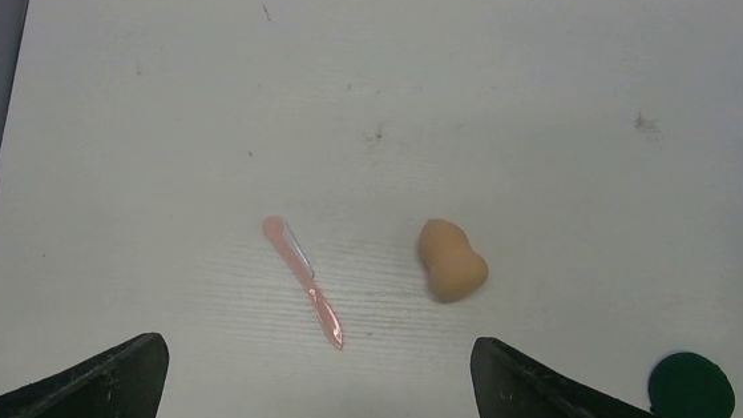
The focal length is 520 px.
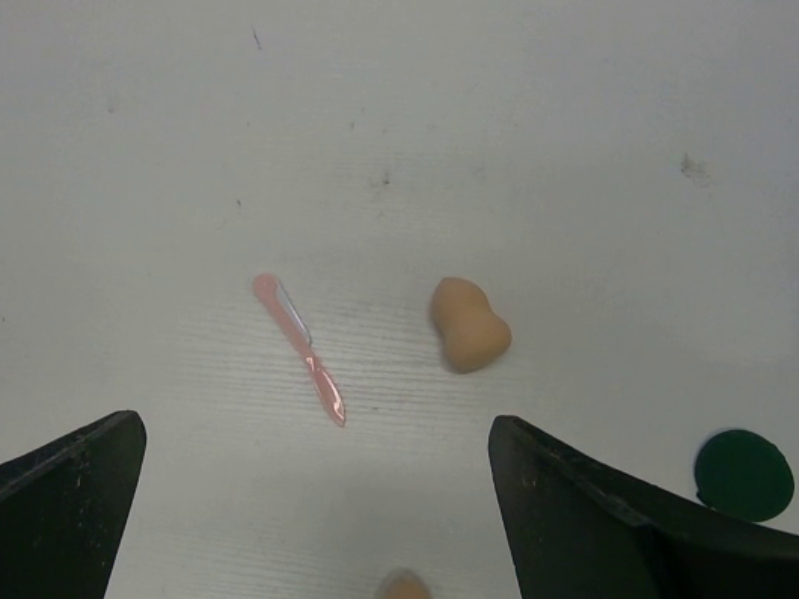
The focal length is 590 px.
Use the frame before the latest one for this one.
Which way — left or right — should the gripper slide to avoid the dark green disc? Left
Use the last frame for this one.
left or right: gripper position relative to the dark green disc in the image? Left
